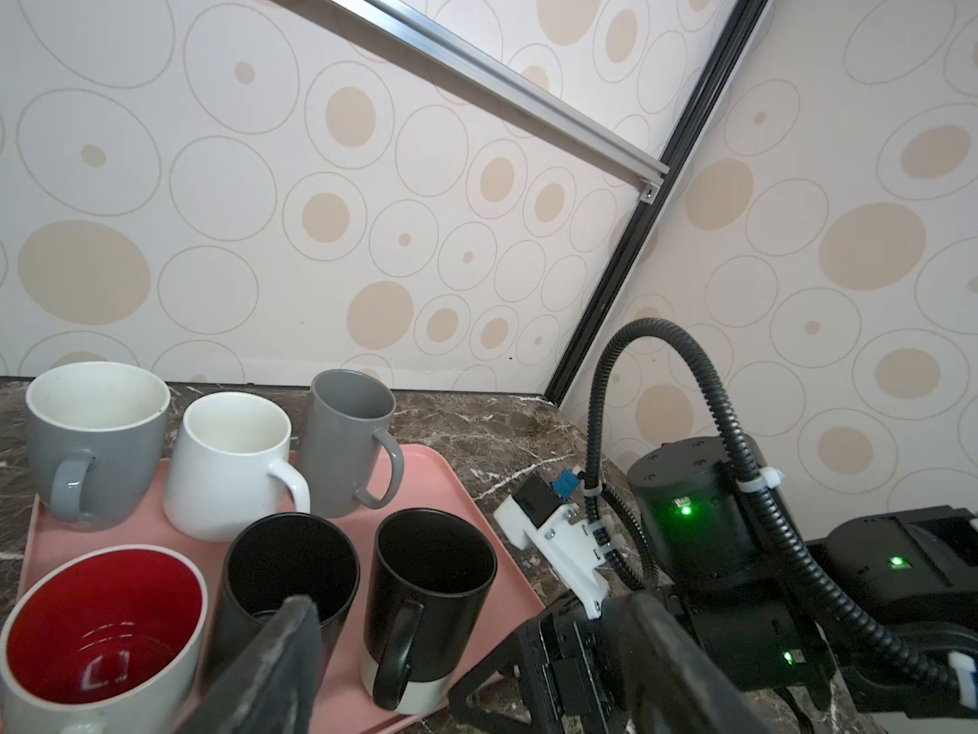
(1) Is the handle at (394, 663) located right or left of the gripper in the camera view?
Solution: Left
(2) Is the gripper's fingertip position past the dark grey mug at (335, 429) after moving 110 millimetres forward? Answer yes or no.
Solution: No
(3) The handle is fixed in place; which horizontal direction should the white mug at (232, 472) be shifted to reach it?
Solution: Right
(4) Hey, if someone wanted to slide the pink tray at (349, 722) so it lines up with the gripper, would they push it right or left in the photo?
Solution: Right
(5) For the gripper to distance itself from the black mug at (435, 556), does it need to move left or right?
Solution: Right
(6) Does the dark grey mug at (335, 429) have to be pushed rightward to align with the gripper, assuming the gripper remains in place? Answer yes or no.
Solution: Yes
